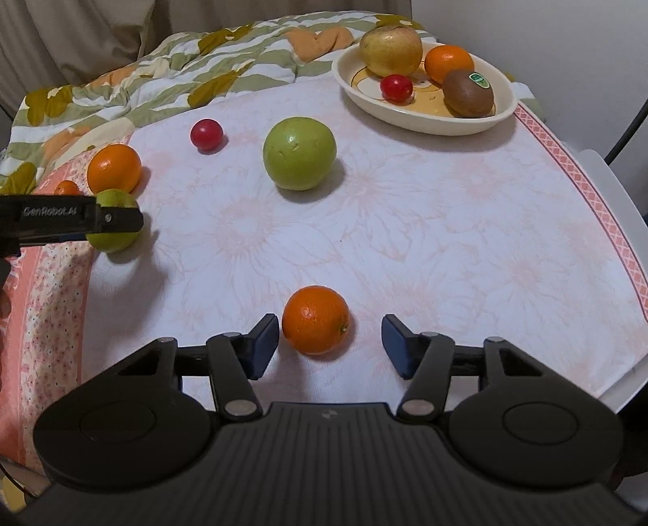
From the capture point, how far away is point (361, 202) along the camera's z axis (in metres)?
0.220

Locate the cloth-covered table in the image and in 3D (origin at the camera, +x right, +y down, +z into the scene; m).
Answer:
(405, 227), at (0.054, -0.015, 0.207)

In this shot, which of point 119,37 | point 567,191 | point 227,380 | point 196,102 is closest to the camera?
point 227,380

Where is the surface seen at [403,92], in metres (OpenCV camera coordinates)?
(0.074, -0.154, 0.264)

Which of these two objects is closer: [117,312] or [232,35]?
[117,312]

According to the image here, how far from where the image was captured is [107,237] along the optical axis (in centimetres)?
18.3

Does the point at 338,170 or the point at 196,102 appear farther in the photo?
the point at 196,102

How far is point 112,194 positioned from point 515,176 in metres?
0.335

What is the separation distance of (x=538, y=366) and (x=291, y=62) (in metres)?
0.825

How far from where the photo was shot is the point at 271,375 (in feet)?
0.529

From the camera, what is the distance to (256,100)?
12.07 inches

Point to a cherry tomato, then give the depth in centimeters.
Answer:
(396, 88), 26.3 centimeters

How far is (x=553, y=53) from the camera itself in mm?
493

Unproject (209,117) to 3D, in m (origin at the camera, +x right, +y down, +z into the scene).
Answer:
(-0.134, -0.148, 0.300)

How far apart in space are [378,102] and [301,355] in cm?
20.2

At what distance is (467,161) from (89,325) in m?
0.346

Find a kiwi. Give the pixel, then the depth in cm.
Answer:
(468, 95), 23.5 cm

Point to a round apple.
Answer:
(300, 153)

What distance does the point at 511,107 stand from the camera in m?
0.228

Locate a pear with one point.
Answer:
(391,49)

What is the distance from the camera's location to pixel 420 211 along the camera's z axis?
0.698ft

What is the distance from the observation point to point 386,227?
20.8cm

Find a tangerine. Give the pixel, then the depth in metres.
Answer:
(450,61), 0.267 metres
